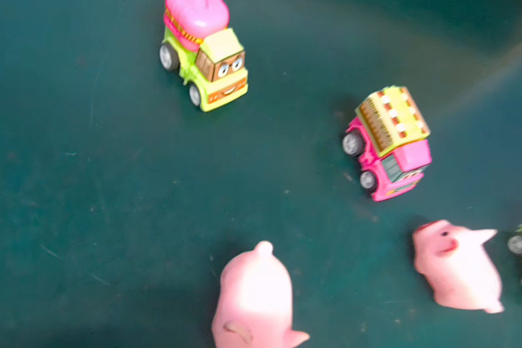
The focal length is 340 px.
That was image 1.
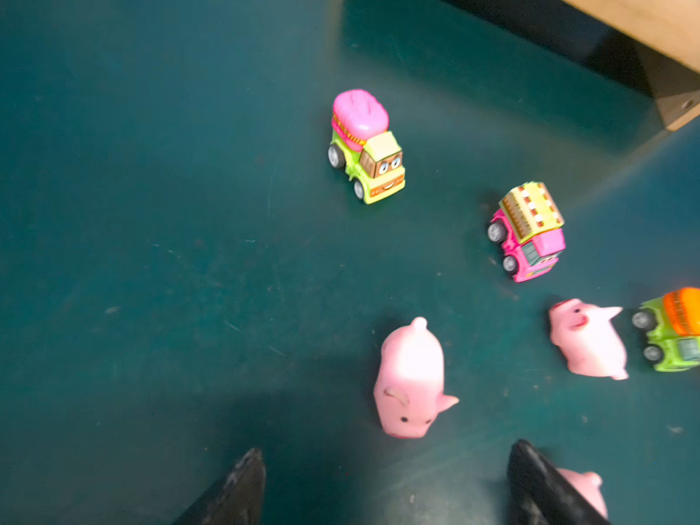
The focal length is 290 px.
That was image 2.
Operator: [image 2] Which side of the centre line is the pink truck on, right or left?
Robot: right
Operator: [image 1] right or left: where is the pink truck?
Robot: right
